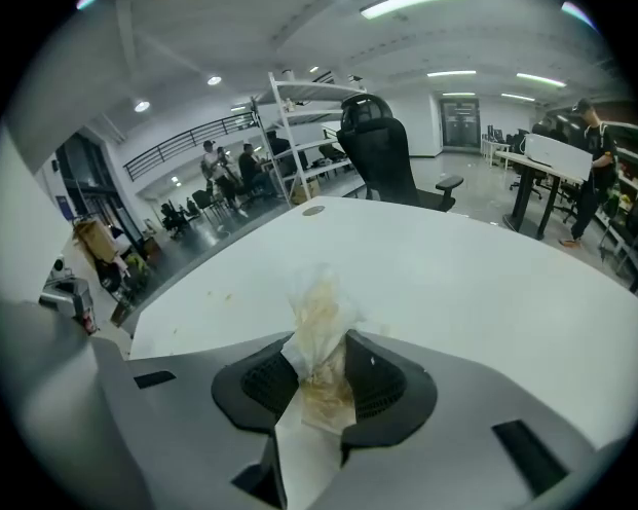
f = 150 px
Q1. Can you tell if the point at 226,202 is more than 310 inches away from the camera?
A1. No.

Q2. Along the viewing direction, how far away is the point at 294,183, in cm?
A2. ~208.4 centimeters.

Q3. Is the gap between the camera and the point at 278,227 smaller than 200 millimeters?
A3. No.

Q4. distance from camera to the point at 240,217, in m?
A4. ~2.661 meters.

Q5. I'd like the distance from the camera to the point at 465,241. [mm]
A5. ~160 millimeters.

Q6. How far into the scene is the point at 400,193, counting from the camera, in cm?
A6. ~72.4 centimeters.

